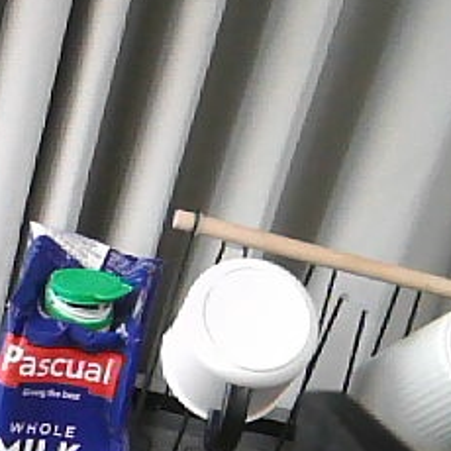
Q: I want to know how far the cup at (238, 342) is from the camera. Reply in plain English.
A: 60.2 cm, roughly.
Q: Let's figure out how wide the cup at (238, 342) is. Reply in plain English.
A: Approximately 8.4 cm.
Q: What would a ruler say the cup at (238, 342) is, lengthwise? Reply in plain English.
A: I'd put the cup at (238, 342) at 11.8 cm.
